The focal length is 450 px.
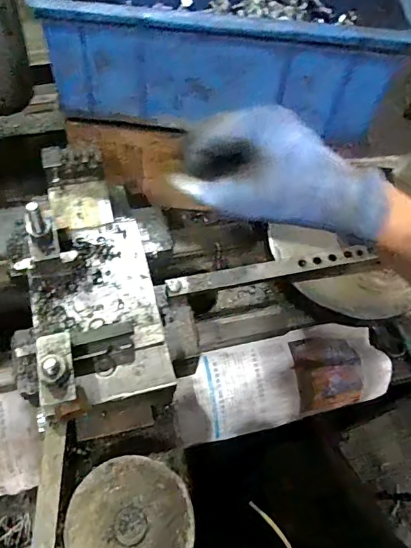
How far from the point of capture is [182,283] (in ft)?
1.558

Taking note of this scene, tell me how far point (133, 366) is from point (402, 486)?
1.127 meters

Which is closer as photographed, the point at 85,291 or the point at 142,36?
the point at 85,291

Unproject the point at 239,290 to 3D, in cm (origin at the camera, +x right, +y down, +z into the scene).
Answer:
(3.9, 2.0, 53.9)

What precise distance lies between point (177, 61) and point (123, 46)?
60 millimetres

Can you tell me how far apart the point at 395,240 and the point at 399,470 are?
114.7 cm

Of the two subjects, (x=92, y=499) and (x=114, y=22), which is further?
(x=114, y=22)

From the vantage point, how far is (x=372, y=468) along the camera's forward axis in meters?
1.233

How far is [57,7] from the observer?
0.431m

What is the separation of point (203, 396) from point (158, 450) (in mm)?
147

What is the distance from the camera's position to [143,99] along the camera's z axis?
534mm

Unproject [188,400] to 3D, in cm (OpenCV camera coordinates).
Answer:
(-2.1, 15.3, 54.1)

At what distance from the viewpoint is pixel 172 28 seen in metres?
0.449

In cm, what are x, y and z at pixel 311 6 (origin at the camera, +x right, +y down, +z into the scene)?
(15.3, -39.2, 66.7)

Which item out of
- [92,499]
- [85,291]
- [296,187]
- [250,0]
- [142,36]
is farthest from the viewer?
[250,0]

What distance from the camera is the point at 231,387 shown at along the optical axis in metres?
0.548

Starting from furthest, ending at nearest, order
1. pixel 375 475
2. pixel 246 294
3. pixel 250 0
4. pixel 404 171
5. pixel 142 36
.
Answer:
pixel 375 475, pixel 404 171, pixel 250 0, pixel 246 294, pixel 142 36

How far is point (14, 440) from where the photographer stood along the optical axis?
0.510 m

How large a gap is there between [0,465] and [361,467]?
1011mm

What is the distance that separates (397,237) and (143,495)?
0.270 meters

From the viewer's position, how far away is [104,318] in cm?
39.9

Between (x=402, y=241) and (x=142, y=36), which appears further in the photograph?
(x=142, y=36)

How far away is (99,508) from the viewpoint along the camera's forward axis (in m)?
0.349
